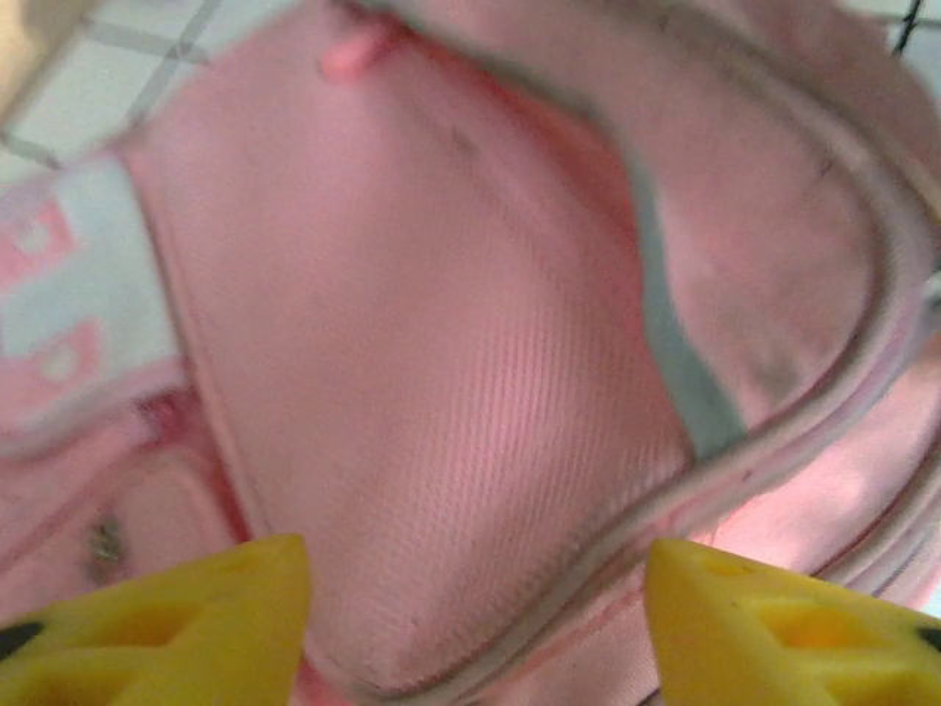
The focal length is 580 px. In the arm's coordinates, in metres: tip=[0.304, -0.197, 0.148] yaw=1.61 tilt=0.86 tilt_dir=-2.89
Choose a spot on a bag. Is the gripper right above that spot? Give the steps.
Bag: pixel (481, 294)
Spot straight below the gripper: (513, 572)
Error right in the image ≈ -0.006 m
Error up in the image ≈ 0.067 m
Image right, in the arm's axes = (cos(yaw), sin(yaw)) = (cos(1.61), sin(1.61)) = (-0.039, 0.999)
Image up, in the arm's axes = (-sin(yaw), cos(yaw)) = (-0.999, -0.039)
Move = error right × image right + error up × image up = -0.006 × (-0.039, 0.999) + 0.067 × (-0.999, -0.039) = (-0.067, -0.009) m
Target = tip + move = (0.304, -0.197) + (-0.067, -0.009) = (0.237, -0.206) m
Distance to move = √((-0.067)² + (-0.009)²) = 0.068 m
Lined up (within 0.02 m)? 0.068 ≥ 0.02, so no
